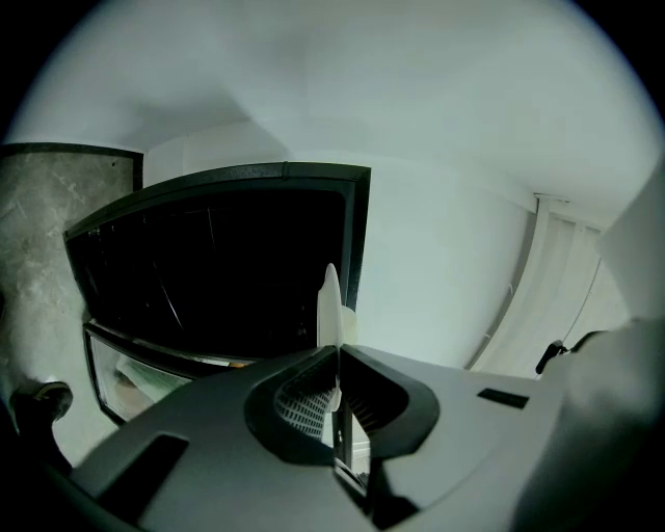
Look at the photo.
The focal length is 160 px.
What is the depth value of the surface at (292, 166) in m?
About 0.172m from the camera.
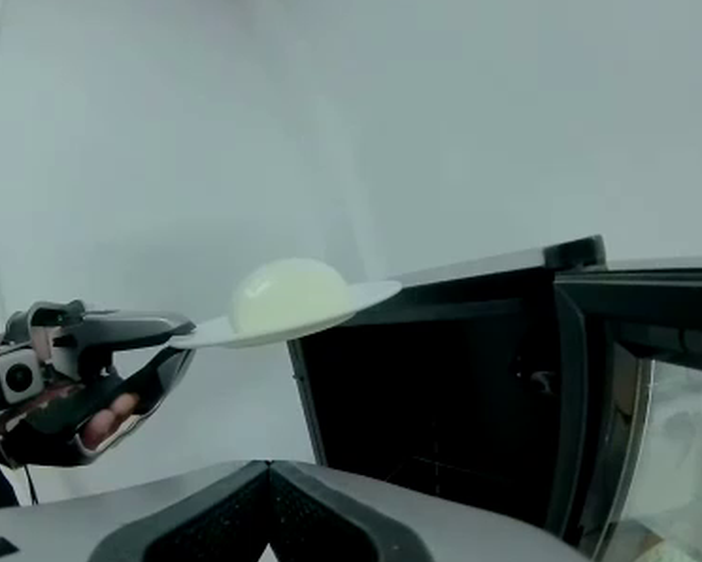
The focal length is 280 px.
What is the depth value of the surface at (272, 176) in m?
About 0.862m from the camera.
